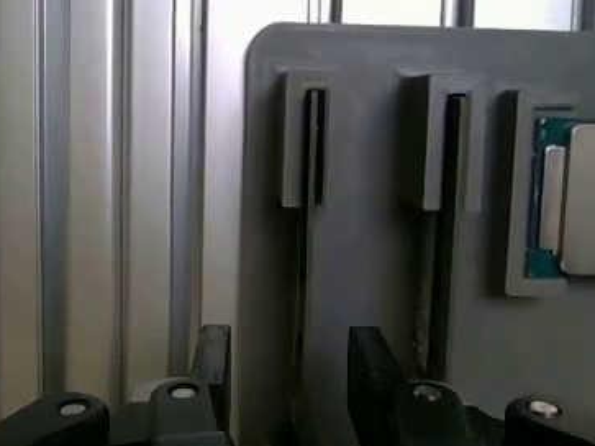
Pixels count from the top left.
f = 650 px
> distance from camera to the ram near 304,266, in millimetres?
I'd estimate 183 mm.
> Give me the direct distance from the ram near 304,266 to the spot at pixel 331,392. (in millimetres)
Roughly 42 mm.
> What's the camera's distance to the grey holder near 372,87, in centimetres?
I'd estimate 18.7 cm.
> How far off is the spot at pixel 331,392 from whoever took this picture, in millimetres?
Somewhere near 198 mm.
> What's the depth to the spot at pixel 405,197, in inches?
That's 7.5 in.
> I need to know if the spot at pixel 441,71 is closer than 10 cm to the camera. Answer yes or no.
No.
